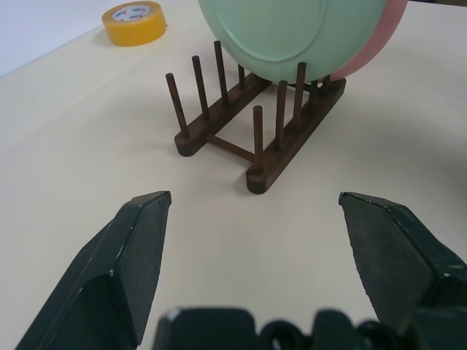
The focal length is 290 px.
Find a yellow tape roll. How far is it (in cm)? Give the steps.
Pixel: (132, 23)
Opposite edges: (106, 31), (163, 15)
Size in the image = √((163 - 106)² + (31 - 15)²) = 59 px
Physical size ≈ 10.2 cm
Depth = focal length × physical size / size in the image = 290 × 10.2 / 59 = 50.1 cm
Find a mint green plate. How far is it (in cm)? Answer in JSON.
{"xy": [270, 36], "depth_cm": 26.3}
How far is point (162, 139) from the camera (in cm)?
34.0
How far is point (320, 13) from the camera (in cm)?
22.8
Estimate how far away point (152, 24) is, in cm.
49.4
